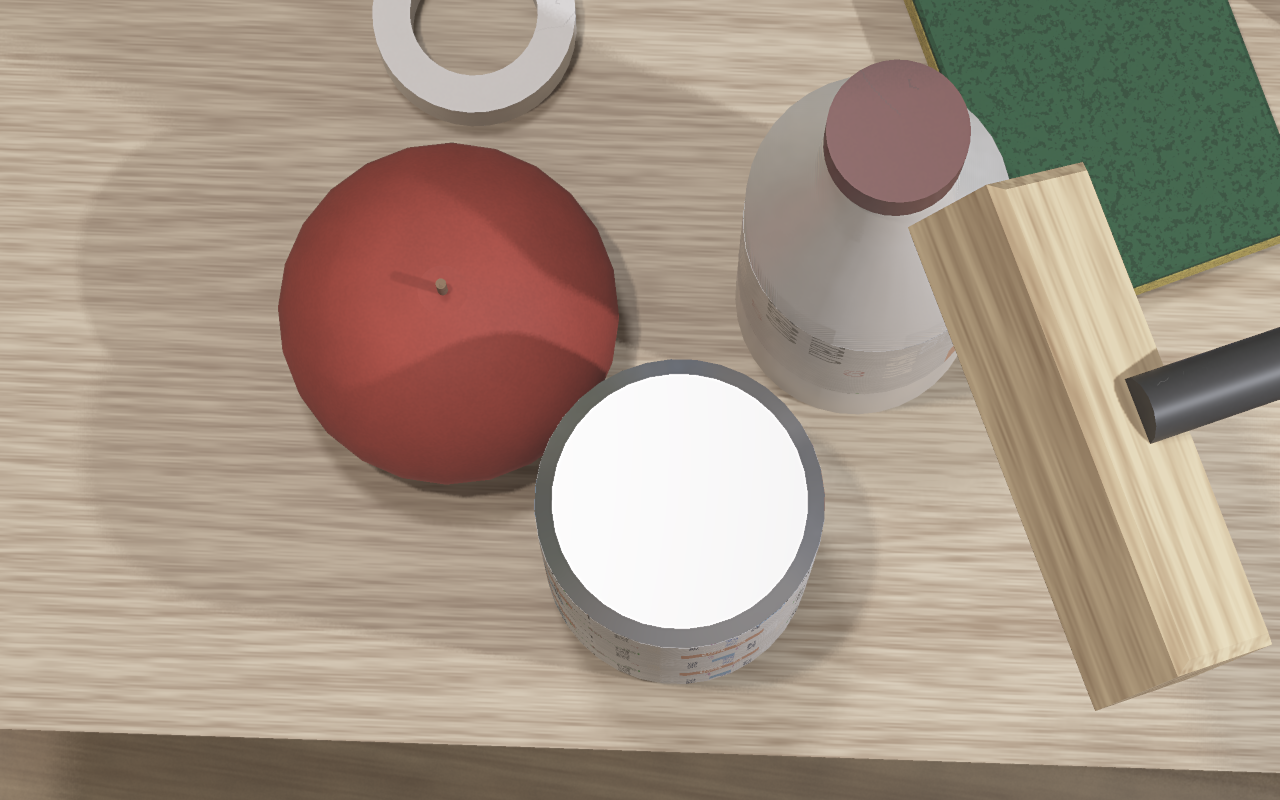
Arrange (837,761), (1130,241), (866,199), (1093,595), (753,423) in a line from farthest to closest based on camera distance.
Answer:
(837,761), (1130,241), (753,423), (866,199), (1093,595)

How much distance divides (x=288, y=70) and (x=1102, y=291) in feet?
1.471

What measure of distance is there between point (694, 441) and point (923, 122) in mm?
130

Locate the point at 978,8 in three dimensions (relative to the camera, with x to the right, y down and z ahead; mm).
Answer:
(84, -97, 1258)

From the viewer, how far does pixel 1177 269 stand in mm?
1250

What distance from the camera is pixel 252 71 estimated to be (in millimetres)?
1281

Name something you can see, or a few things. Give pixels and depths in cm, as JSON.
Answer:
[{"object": "can", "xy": [679, 519], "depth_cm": 114.3}]

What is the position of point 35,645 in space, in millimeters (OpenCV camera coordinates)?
(-151, 61, 1262)

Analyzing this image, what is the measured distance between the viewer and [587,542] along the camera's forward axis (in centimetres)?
114.3

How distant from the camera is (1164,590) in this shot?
33.68 inches

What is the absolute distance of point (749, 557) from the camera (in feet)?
3.747

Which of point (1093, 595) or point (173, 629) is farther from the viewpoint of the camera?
point (173, 629)

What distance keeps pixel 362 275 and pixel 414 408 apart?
0.111 feet

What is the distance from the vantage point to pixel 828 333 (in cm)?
114.1

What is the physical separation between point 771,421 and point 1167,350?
163 mm

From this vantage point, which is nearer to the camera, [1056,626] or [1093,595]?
[1093,595]

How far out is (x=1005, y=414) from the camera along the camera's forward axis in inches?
34.30

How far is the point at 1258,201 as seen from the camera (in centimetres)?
125.1
